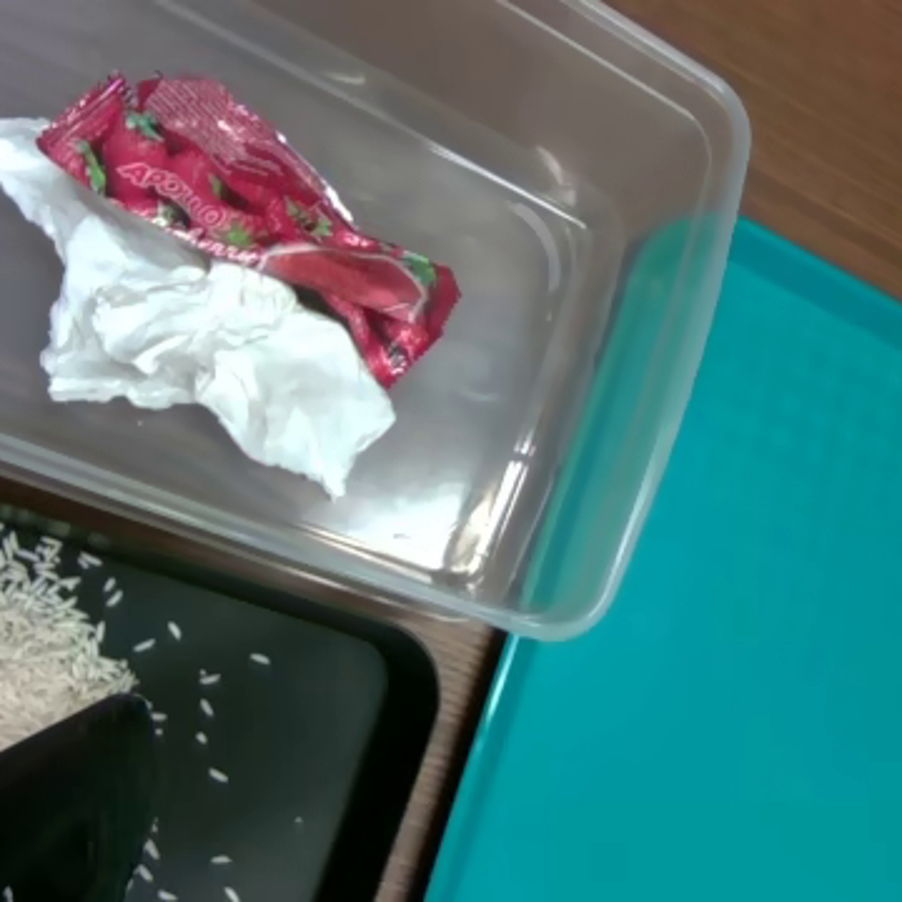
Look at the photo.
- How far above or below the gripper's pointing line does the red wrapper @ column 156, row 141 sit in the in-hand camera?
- I'd say 49mm up.
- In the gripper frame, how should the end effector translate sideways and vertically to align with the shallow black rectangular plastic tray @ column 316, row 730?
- Move 83mm to the left and 145mm down.
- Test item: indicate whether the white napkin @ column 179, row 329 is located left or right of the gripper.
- For the white napkin @ column 179, row 329, it's left.
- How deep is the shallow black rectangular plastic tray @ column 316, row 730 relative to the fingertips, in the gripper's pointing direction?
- 147mm forward.
